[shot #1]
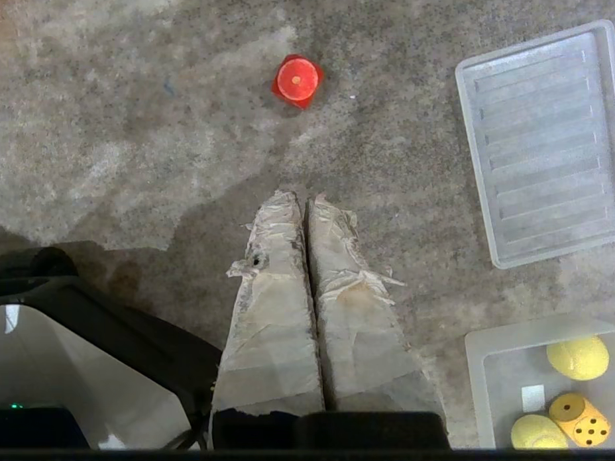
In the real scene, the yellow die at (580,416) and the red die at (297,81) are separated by 560 millimetres, point to point.
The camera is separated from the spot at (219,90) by 534 millimetres.
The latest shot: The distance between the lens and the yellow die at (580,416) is 585 millimetres.
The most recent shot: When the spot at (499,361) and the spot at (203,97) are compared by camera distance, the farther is the spot at (499,361).
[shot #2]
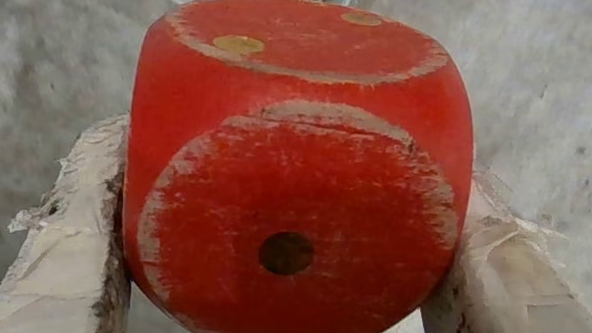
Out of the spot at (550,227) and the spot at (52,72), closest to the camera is the spot at (52,72).
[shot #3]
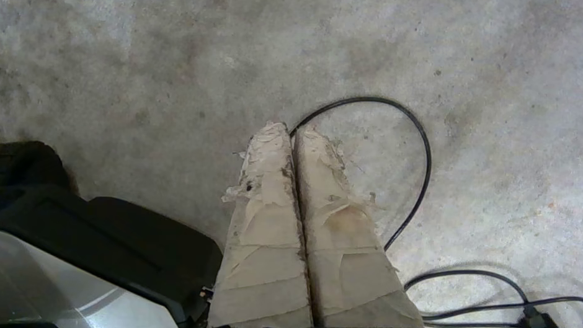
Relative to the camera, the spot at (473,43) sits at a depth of 493 millimetres.
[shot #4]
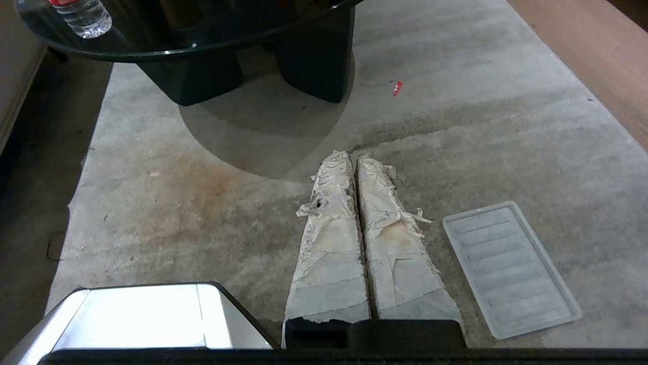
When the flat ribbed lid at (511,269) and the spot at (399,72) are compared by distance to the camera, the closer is the flat ribbed lid at (511,269).
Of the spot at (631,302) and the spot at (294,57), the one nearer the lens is the spot at (631,302).
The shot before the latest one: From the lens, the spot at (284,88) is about 502 millimetres away.
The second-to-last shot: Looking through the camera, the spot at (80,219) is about 345 millimetres away.
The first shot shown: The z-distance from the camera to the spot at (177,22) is 516 millimetres.
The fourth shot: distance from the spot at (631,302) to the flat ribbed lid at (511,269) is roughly 219 millimetres
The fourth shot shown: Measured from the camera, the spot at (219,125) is 1016 millimetres away.
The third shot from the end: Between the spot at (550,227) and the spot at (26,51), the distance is 487 millimetres.
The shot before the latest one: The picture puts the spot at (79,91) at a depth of 490 millimetres.
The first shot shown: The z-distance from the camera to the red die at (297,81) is 489 millimetres.
